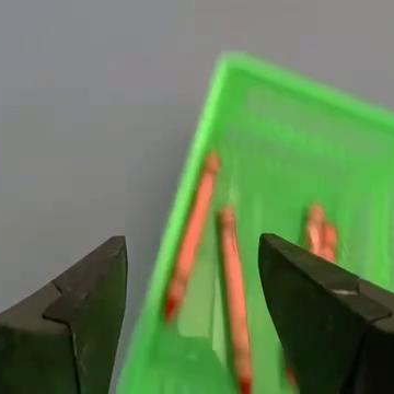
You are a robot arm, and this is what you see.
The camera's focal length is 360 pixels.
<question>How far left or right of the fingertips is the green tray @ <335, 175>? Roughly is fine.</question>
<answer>0.09 m right</answer>
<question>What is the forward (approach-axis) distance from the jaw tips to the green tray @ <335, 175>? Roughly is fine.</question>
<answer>approximately 0.09 m</answer>
